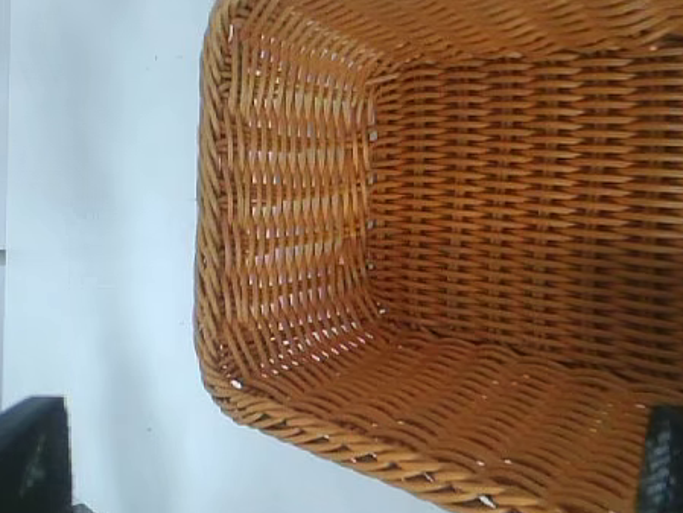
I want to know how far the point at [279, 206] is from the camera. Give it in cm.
33.7

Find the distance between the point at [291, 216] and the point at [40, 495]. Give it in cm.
23.7

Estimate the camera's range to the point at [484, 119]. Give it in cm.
31.3

